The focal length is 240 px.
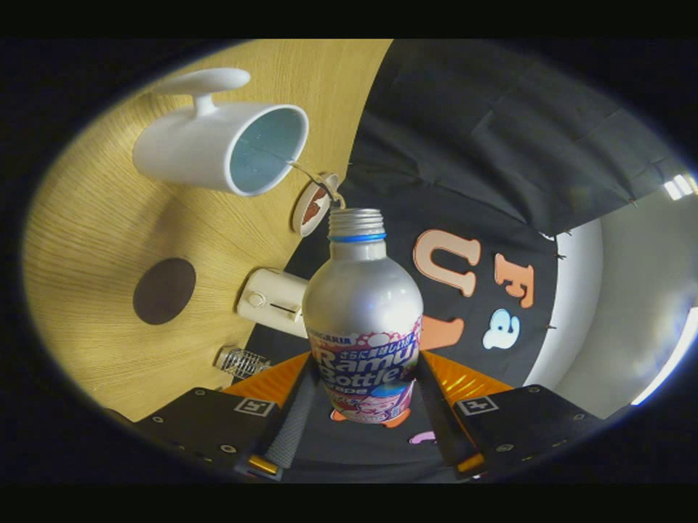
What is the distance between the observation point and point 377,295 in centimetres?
10.2

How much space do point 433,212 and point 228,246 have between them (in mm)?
742

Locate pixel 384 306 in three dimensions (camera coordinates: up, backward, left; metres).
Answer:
(-0.022, -0.101, -0.016)

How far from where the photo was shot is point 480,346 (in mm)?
765

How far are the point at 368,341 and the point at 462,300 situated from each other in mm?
806

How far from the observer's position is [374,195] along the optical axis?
84.3cm

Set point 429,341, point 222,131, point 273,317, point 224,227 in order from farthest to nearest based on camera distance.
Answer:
point 429,341 → point 273,317 → point 224,227 → point 222,131

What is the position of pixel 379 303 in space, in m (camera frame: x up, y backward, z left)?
(-0.021, -0.101, -0.013)

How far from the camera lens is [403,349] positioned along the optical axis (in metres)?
0.108

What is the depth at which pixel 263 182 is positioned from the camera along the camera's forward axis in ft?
0.483

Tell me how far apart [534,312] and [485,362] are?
0.362 metres

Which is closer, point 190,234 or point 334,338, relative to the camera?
point 334,338

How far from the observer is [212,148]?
0.085 meters

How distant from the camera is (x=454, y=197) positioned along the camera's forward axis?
2.788 feet

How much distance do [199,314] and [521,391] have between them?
390 millimetres

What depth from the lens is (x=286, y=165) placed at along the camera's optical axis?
15.6cm

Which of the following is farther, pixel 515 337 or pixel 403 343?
pixel 515 337

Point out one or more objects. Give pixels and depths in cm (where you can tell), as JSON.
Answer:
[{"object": "knob", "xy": [257, 299], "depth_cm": 43.9}, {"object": "light wood-grain table", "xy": [107, 247]}]
